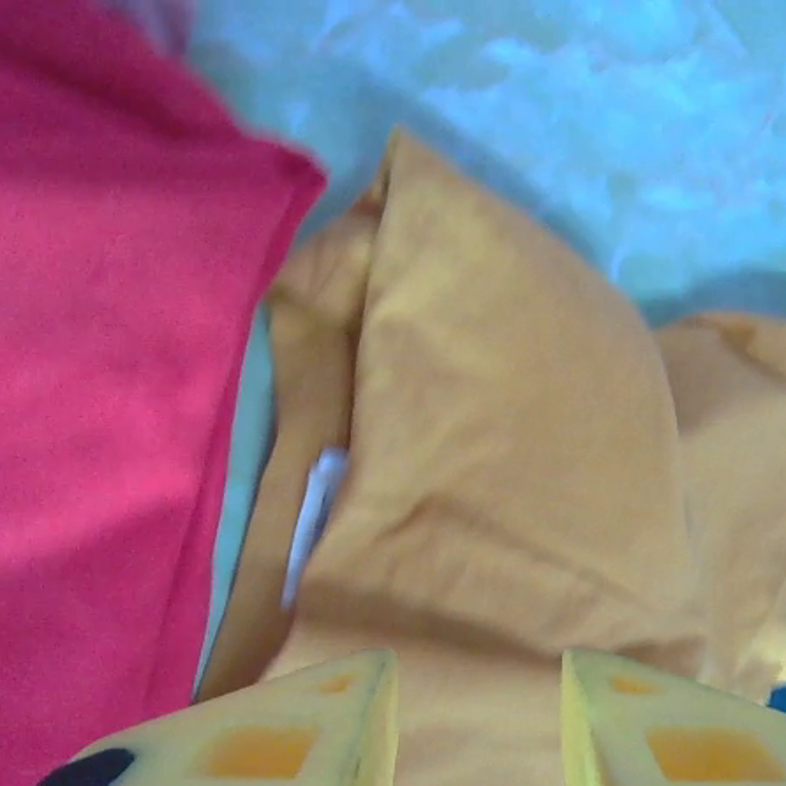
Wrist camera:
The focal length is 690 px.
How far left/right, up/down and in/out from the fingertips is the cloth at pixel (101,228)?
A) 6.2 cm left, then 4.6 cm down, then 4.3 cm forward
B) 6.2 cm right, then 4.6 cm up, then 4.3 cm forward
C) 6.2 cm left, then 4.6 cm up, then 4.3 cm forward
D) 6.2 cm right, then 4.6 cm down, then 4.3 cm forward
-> C)
